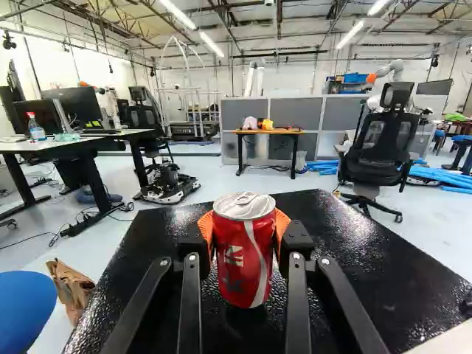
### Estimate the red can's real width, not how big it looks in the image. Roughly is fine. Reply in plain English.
The physical width of the red can comes out to 5 cm.

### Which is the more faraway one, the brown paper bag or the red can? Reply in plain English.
Ranking the brown paper bag and the red can by depth, the farther comes out as the brown paper bag.

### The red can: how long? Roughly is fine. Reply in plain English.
Physically, the red can is about 11 cm in length.

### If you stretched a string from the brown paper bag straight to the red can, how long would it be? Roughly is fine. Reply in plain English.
The actual distance between the brown paper bag and the red can is close to 109 cm.

